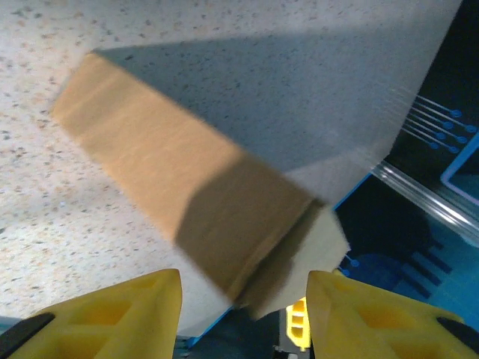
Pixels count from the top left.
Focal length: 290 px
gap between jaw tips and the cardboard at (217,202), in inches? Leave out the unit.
1.1
